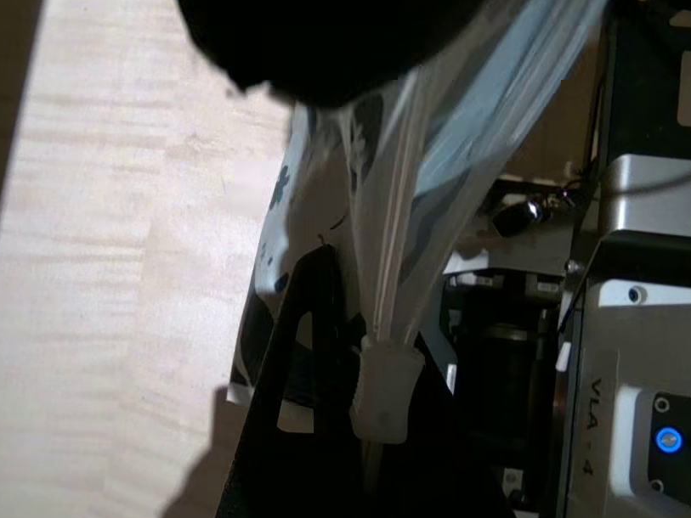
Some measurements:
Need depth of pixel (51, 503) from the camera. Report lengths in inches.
9.6 inches

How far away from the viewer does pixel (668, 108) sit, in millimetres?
397 millimetres

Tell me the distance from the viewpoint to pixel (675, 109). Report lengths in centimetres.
39.7 centimetres

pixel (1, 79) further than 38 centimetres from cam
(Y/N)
N

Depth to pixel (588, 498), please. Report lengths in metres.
0.349 metres

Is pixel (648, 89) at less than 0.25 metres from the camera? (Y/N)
N

